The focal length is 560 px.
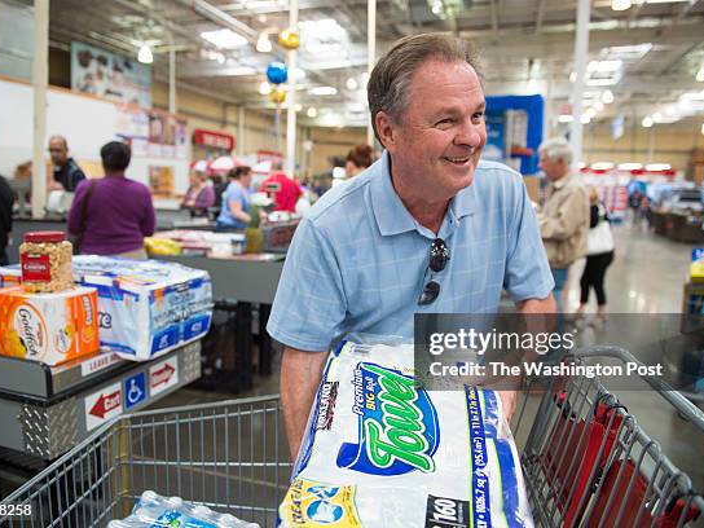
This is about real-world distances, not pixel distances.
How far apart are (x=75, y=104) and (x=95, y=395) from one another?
11065mm

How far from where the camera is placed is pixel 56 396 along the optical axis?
1638mm

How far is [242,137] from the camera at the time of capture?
26.3 metres

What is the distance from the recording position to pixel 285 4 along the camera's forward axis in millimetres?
11362

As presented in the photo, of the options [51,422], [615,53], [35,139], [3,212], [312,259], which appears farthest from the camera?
[615,53]

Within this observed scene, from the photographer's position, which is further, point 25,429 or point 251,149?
point 251,149

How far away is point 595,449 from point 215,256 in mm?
3149

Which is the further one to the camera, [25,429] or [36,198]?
[36,198]

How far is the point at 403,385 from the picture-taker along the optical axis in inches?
40.3

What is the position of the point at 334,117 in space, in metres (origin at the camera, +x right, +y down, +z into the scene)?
(-0.90, -7.54, 28.57)

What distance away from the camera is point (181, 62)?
60.0ft

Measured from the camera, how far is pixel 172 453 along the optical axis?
9.18 ft

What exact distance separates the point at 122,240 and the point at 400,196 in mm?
3028

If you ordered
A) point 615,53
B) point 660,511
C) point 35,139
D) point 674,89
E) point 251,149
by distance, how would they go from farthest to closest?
point 251,149, point 674,89, point 615,53, point 35,139, point 660,511

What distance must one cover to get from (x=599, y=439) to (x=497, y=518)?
14.4 inches

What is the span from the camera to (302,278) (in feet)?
4.24

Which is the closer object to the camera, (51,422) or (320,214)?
(320,214)

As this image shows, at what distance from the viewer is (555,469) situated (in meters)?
1.15

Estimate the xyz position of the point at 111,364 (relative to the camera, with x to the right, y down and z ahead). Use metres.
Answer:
(-0.80, 0.34, 1.85)

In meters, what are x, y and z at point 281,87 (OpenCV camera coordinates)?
(-1.00, -2.50, 7.88)

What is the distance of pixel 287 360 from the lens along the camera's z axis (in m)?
1.33

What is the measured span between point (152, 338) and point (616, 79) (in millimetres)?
20118

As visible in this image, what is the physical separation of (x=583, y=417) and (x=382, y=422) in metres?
0.49
